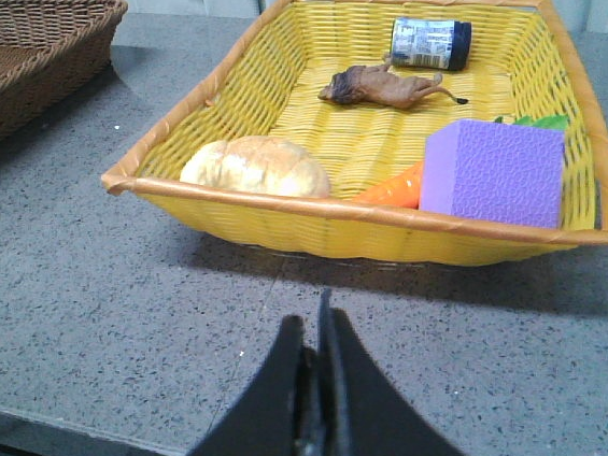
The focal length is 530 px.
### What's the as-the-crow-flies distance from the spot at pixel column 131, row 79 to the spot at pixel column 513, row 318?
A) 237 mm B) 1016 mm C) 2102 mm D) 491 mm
D) 491 mm

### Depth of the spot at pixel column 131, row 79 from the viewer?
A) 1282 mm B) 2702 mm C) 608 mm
C) 608 mm

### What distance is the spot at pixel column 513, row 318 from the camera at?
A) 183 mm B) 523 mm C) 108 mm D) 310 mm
D) 310 mm

